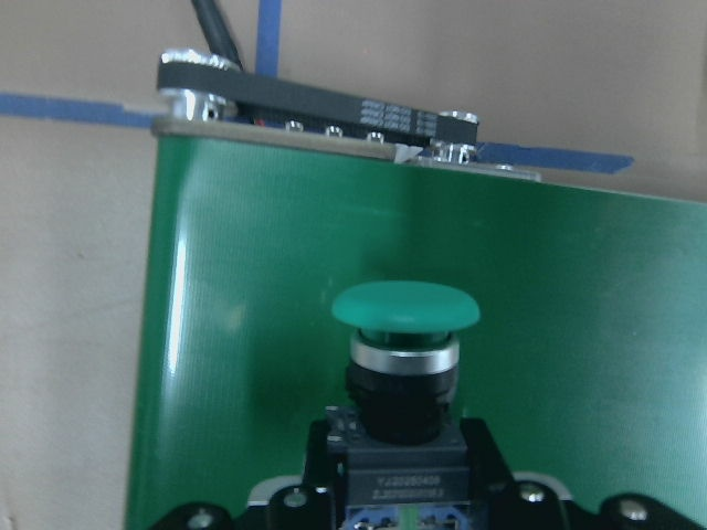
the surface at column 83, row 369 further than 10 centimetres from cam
yes
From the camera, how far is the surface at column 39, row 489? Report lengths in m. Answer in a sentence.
The estimated depth of the surface at column 39, row 489 from the camera is 0.233 metres.
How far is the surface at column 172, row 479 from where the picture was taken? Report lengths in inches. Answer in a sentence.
In camera coordinates, the surface at column 172, row 479 has a depth of 6.4 inches.
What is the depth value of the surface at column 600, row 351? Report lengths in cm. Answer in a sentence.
Looking through the camera, the surface at column 600, row 351 is about 18.2 centimetres away.
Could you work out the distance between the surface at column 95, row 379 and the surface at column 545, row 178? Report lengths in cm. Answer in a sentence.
Between the surface at column 95, row 379 and the surface at column 545, row 178, the distance is 23.1 centimetres.
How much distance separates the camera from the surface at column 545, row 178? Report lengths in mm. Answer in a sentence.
The estimated depth of the surface at column 545, row 178 from the camera is 250 millimetres.
